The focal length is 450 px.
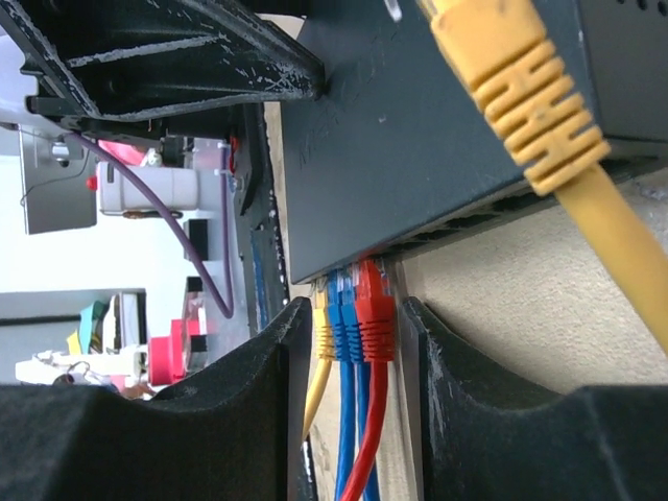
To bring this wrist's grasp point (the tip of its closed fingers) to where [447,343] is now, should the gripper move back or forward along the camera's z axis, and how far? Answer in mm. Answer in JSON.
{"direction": "back", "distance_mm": 50}

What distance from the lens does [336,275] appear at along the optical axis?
17.4 cm

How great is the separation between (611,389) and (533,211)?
7.4 cm

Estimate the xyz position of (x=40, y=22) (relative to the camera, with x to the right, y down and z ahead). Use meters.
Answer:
(-0.089, -0.069, 0.143)

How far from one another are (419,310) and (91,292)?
2.868 m

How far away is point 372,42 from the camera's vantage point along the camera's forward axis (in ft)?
0.406

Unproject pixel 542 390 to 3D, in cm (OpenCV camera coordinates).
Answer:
(3.4, 2.3, 7.2)

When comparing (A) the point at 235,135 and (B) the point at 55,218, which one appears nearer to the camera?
(A) the point at 235,135

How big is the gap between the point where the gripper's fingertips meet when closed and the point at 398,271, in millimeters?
30

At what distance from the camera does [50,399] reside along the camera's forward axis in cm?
3.4

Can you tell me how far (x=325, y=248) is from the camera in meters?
0.162

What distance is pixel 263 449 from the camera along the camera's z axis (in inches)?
2.83

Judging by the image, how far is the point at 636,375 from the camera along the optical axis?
79 mm

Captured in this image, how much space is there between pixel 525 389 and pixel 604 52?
52 mm

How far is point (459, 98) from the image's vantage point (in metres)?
0.088

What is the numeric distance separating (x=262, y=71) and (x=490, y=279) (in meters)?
0.103

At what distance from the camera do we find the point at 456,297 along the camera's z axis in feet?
0.427

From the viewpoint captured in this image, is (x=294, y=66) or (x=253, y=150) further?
(x=253, y=150)

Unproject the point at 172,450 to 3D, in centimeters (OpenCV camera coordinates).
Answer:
(-1.6, 2.0, 4.6)

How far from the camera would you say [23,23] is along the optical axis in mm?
142

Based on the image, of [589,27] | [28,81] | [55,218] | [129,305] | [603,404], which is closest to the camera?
[603,404]

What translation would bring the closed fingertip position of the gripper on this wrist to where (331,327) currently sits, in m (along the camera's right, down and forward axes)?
(-0.008, 0.003, 0.035)

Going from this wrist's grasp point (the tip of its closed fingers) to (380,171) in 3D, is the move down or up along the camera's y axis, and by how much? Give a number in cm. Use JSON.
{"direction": "up", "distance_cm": 4.9}

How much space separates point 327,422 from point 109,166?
0.692 metres

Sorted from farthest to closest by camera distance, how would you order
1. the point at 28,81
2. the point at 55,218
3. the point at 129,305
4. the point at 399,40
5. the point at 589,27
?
the point at 129,305
the point at 55,218
the point at 28,81
the point at 399,40
the point at 589,27

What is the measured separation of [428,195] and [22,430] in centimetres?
8.2
